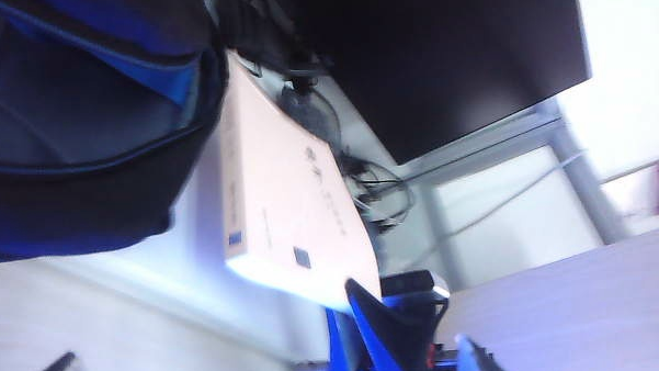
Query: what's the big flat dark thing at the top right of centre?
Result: A monitor or screen
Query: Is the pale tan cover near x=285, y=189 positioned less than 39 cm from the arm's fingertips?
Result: Yes
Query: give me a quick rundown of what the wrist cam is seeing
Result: A tilted, blurry view of a desk area, with a thick pale book near the middle and a dark bag on the left. A large black screen is at the top, with loose cables below it. Blue and black gripper parts show at the bottom.
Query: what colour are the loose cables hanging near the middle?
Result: Mostly black or dark
